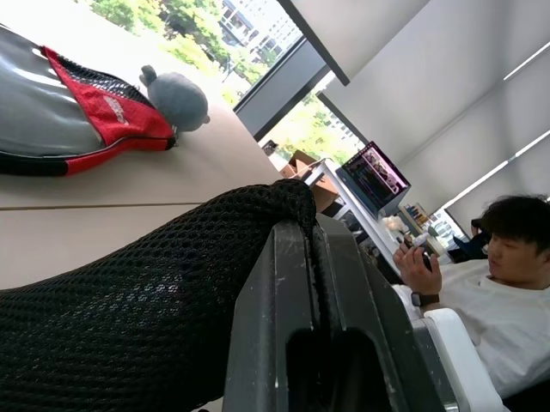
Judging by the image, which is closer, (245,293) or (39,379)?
(245,293)

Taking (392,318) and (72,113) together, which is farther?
(72,113)

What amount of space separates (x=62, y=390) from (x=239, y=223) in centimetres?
6.5

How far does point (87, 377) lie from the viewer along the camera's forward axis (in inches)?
3.62

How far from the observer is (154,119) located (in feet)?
1.260

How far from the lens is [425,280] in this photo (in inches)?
35.48

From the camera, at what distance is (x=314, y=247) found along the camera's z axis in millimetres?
82

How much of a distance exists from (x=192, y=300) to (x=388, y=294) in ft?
0.167

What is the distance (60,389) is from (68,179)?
216 mm

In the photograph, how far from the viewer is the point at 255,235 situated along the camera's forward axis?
98mm

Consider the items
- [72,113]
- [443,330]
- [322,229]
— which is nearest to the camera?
[322,229]

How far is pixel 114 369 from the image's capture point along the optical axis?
0.298ft

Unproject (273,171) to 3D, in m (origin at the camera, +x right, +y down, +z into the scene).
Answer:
(-0.002, -0.082, 0.710)

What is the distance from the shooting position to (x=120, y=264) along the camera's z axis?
108 mm

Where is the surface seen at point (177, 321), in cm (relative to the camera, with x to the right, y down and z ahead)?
(-2.6, 2.9, 9.1)

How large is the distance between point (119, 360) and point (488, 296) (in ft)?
3.606

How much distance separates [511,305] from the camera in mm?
905

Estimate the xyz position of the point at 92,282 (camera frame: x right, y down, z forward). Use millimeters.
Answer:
(-55, 22, 105)

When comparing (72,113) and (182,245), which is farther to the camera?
(72,113)

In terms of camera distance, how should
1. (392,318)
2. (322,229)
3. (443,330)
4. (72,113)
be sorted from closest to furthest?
(392,318) → (322,229) → (443,330) → (72,113)

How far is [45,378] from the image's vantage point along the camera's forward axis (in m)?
0.095

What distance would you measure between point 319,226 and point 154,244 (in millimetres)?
52

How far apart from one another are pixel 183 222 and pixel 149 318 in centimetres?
2.9
